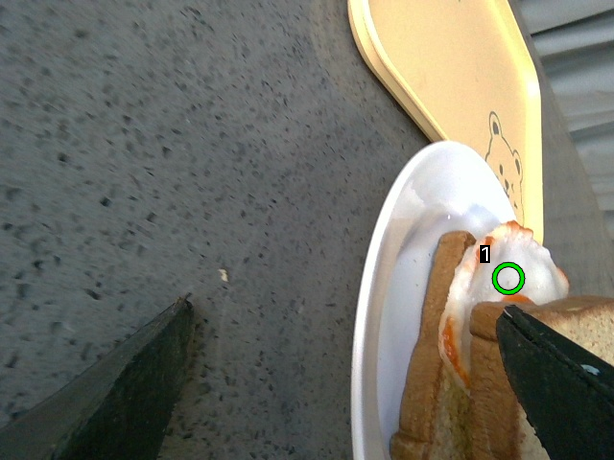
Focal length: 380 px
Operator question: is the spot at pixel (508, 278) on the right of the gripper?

Yep.

